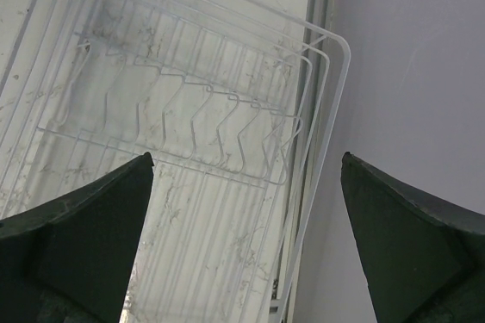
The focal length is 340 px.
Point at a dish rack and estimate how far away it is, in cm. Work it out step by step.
Position in the image: (139, 56)
Endpoints: (1, 82), (294, 194)
Apparent size = sqrt((294 - 1)**2 + (194 - 82)**2) = 314 px
True size ~ 38.5 cm
Distance from the camera = focal length * true size / apparent size = 340 * 38.5 / 314 = 41.7 cm
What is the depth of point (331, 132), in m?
0.500
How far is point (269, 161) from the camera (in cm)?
46.6
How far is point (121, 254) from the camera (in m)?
0.115
